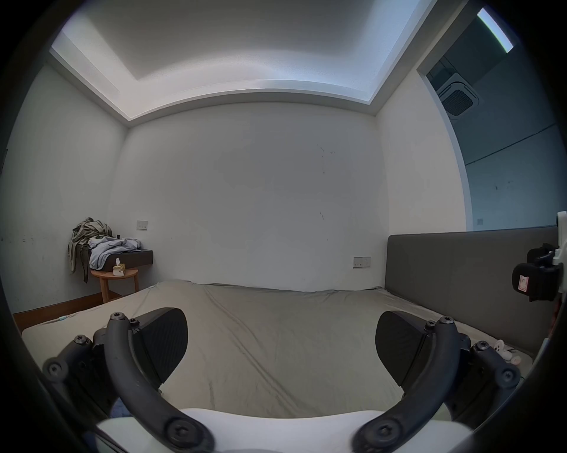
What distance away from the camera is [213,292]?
116.1 cm

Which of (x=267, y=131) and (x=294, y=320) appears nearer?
(x=294, y=320)

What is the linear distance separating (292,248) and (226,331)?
2.799ft

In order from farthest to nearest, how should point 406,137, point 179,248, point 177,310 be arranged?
point 179,248 → point 406,137 → point 177,310

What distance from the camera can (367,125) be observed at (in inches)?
57.79

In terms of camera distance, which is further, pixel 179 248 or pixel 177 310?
pixel 179 248

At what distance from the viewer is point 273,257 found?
4.498 feet

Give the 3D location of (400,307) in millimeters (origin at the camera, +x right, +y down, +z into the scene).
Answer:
(798, 545, 883)

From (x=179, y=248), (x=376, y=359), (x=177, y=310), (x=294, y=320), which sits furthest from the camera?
(x=179, y=248)

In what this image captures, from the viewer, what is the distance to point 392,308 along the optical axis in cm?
88.6

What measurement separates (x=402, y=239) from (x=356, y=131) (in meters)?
1.156

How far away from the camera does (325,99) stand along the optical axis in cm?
138.3

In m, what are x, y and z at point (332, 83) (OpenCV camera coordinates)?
(0.562, -1.655, 1.400)

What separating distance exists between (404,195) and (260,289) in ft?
4.803

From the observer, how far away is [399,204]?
4.107 feet

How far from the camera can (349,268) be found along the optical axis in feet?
4.498

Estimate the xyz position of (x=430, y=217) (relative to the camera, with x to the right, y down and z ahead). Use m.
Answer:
(1.024, -0.070, 0.879)

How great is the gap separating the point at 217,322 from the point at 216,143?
1516 millimetres

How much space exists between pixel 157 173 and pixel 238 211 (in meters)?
1.056

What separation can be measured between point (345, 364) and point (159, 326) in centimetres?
65.6

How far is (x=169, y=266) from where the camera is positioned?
1.342 meters

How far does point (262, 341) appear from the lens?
60.5 cm

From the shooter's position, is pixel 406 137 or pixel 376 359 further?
pixel 406 137
